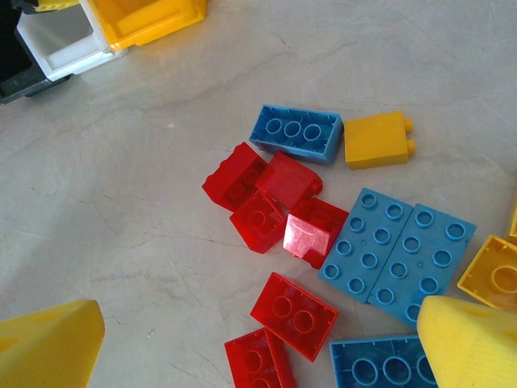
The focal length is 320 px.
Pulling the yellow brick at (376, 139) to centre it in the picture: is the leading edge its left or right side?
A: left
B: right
A: left
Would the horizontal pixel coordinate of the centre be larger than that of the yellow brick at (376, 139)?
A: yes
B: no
B: no
